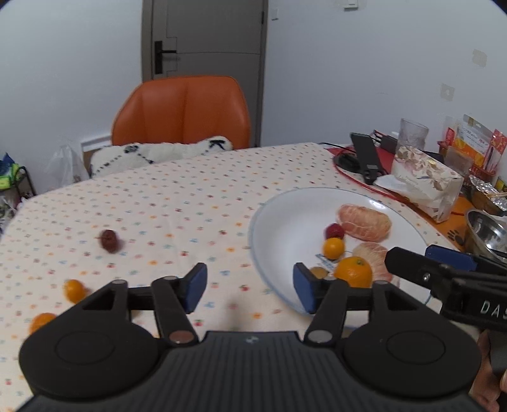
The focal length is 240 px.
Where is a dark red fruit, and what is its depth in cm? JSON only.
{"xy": [333, 230], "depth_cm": 25.0}
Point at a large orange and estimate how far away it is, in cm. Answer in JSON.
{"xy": [352, 269], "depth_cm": 19.1}
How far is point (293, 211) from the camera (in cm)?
28.0
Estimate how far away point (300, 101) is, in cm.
127.8
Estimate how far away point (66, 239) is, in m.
0.25
